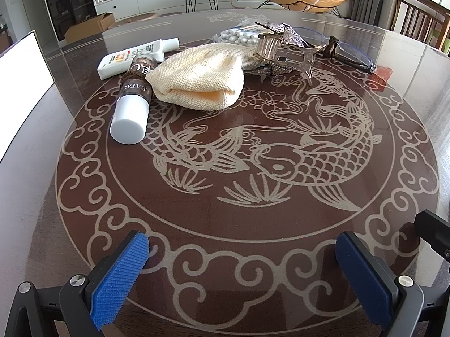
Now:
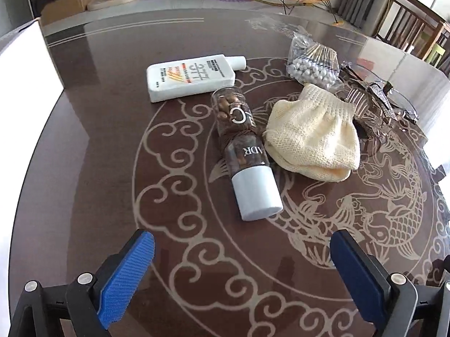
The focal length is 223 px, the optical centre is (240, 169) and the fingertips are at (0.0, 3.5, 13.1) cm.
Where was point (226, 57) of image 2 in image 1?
[162, 41]
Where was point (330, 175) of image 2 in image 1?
[204, 101]
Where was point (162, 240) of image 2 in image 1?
[68, 161]
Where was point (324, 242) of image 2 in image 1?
[189, 166]
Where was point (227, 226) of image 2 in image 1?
[109, 149]
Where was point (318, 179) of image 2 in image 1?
[194, 108]
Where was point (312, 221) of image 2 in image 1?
[184, 146]
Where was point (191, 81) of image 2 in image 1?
[127, 59]
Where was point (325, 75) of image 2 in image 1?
[250, 37]
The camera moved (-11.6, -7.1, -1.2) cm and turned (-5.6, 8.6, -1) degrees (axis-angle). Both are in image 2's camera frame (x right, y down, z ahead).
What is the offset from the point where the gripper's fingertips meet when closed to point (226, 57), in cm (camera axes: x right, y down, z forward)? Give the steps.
In image 1: (162, 41)
Lens distortion: too large to triangulate
Depth ≈ 21.9 cm
Right of the camera ≈ -1.4 cm
Down from the camera ≈ -12.1 cm
From the fingertips = (right, down, depth) - fingertips = (-1.4, -12.1, 21.9) - (0.0, 3.5, 13.1) = (-1.4, -15.6, 8.8) cm
Would closing now pinch that exact spot? no
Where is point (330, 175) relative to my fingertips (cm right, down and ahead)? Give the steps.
In image 1: (204, 101)
Lens distortion: small
With the camera's turn undone = (204, 101) rotated by (5.6, -8.6, 1) degrees = (168, 72)
Shift in x = 168 - 330 = -162 px
Pixels from centre = 168 - 240 = -72 px
Depth = (focal length · move right - pixels from centre · move ahead) / shift = (223 · (-11.6) - (-72) · (-1.2)) / (-162) = (-2586.8 - 86.4) / (-162) = -2673.2 / (-162) = 16.5 cm
Right of the camera ≈ 7.1 cm
Down from the camera ≈ 0.4 cm
From the fingertips = (right, down, depth) - fingertips = (7.1, 0.4, 16.5) - (0.0, 3.5, 13.1) = (7.1, -3.1, 3.4) cm
Would closing now pinch that exact spot? no
